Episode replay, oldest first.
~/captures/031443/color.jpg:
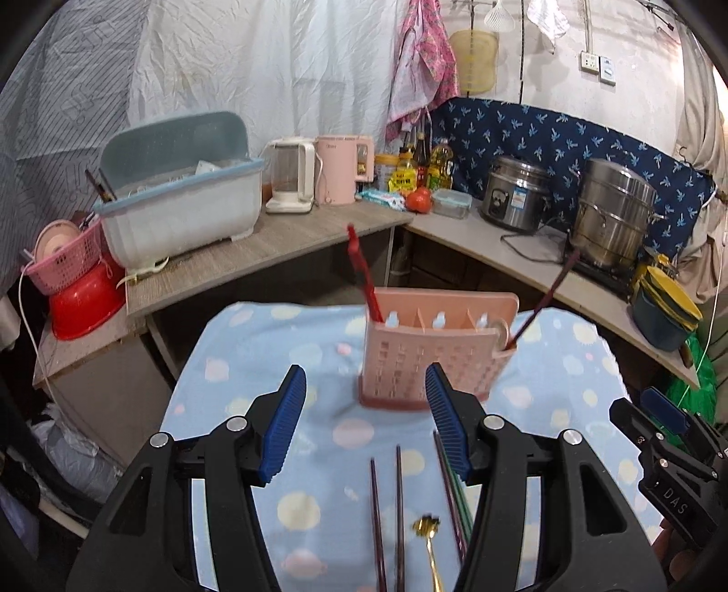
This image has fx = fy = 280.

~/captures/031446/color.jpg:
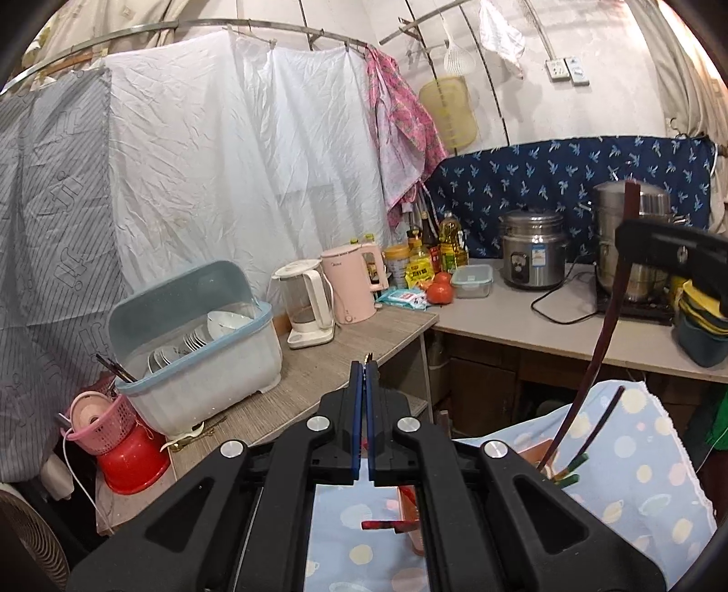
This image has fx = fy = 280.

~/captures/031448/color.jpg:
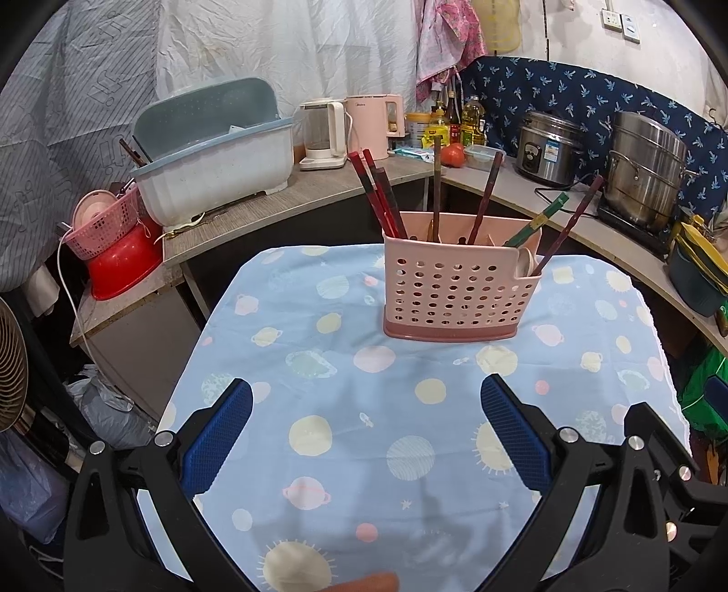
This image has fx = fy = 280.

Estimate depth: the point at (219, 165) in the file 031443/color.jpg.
Roughly 24.9 inches from the viewpoint.
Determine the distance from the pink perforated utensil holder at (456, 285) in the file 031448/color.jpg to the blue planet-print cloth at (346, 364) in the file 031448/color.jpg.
Roughly 6.1 inches in a straight line.
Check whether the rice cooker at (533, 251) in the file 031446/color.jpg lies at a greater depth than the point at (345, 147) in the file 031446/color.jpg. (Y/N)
N.
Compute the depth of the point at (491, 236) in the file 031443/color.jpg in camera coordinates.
About 33.3 inches.
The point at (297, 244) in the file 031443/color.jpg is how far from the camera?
I'd estimate 24.2 inches.
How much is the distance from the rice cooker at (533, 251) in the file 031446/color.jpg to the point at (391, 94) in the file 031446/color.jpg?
Straight line: 37.5 inches.
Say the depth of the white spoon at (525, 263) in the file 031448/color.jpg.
The depth is 11.7 inches.
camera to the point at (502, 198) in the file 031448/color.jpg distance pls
26.3 inches or so.
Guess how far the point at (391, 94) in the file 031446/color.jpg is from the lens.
Close to 42.2 inches.
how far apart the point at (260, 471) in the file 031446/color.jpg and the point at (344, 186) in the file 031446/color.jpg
Looks like 43.0 inches.
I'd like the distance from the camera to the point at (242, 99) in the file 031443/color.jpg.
Maybe 24.8 inches.
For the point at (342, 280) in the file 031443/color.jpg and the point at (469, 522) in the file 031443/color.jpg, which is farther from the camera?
The point at (342, 280) in the file 031443/color.jpg, I'd say.
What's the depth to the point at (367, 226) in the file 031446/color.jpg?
About 44.5 inches.
